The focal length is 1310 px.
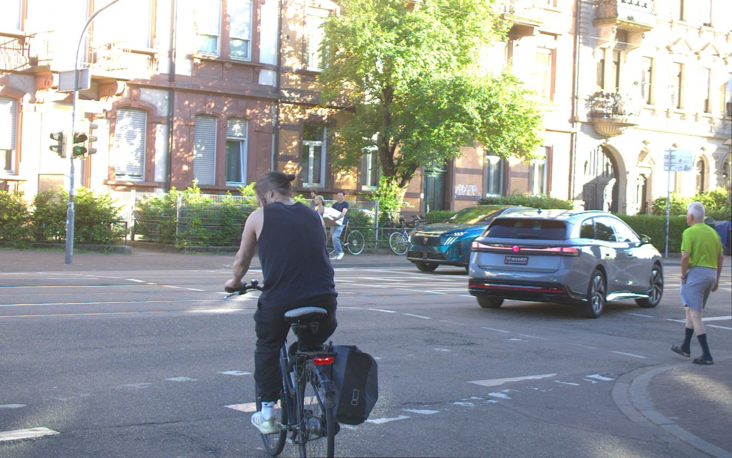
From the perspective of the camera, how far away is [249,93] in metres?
39.0

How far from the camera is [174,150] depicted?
1477 inches

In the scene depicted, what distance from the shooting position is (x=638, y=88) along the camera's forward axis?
172ft

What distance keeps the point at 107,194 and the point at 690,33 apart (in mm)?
31220

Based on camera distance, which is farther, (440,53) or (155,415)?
(440,53)

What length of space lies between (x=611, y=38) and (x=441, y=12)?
1538cm

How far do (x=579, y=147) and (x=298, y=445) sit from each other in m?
43.8

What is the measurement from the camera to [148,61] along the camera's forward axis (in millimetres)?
36853

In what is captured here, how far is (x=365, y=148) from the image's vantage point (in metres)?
38.9

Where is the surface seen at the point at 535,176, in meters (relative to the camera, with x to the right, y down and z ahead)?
(6.36, -1.77, 48.49)

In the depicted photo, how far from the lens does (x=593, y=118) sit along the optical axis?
5030 cm

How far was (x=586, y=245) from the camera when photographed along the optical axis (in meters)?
18.1

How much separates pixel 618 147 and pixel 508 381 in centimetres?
4136

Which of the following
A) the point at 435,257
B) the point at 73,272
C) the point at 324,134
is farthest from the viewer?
the point at 324,134

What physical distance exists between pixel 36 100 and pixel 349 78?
953cm

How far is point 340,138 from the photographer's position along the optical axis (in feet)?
138

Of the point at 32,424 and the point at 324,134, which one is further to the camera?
the point at 324,134

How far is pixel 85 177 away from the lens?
33.2 m

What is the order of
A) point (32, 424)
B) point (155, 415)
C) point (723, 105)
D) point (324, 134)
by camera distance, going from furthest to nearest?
point (723, 105) > point (324, 134) > point (155, 415) > point (32, 424)

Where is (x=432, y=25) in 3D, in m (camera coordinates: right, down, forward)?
(1.94, -5.55, 36.68)

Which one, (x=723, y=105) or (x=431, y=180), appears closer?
(x=431, y=180)

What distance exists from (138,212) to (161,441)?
28.8m

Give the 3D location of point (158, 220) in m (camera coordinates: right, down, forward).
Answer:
(-5.40, -0.11, 34.36)
